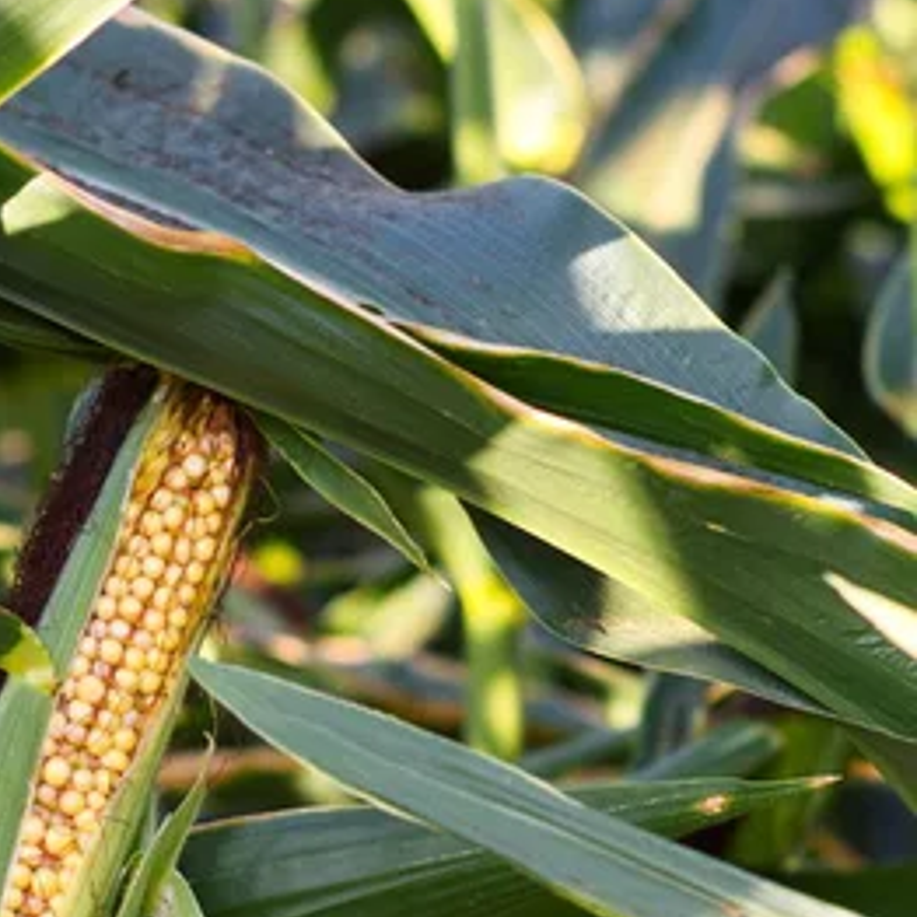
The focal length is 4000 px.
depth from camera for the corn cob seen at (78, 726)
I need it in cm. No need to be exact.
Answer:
around 101 centimetres
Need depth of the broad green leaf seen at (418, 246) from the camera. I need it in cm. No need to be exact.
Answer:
around 103 centimetres
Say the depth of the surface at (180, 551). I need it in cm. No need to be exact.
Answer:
around 102 centimetres
